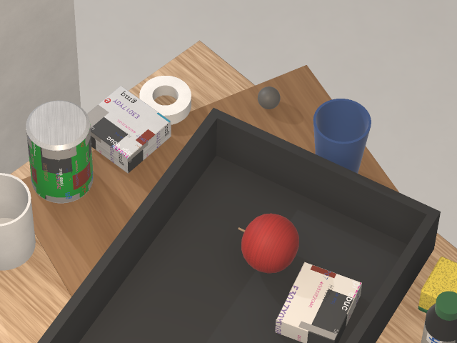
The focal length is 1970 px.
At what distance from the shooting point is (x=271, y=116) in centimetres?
242.2

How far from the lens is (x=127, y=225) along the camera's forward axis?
2226mm

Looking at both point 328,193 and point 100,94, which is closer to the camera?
point 328,193

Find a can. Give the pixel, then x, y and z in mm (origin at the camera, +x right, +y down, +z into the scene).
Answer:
(60, 151), at (-193, -22, 2252)

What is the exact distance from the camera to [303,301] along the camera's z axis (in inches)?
87.46

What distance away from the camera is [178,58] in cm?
247.8

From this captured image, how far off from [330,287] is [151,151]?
300 mm

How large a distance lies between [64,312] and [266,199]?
318 mm

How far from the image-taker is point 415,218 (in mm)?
2260

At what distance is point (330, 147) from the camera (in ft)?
7.452

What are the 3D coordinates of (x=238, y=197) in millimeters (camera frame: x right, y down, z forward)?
(12, 31, 2342)

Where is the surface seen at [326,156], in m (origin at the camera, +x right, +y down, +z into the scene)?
(0.114, -0.018, 2.291)

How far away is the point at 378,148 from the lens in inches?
134.03

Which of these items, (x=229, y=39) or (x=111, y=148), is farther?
(x=229, y=39)

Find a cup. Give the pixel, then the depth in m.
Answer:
(341,132), 2.337 m

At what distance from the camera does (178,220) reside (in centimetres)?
232.0

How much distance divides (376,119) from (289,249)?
1.236 metres

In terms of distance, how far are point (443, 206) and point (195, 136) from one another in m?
1.107

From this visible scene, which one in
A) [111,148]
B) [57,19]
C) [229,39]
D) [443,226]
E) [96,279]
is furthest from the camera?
[229,39]
